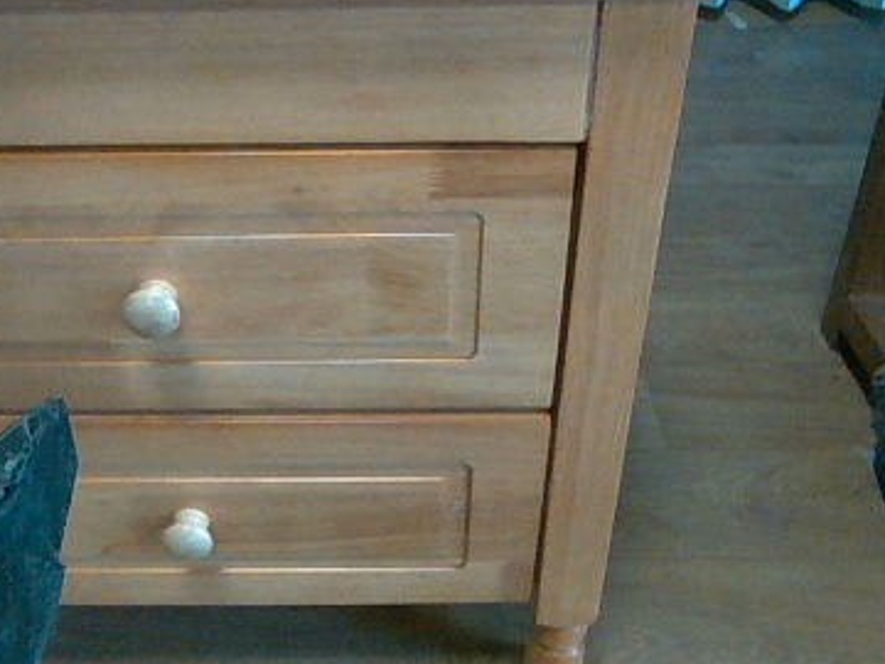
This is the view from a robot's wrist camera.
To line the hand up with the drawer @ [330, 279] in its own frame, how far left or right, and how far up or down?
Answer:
Left by 1.2 inches, down by 7.0 inches
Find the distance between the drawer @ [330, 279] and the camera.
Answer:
17.1 inches
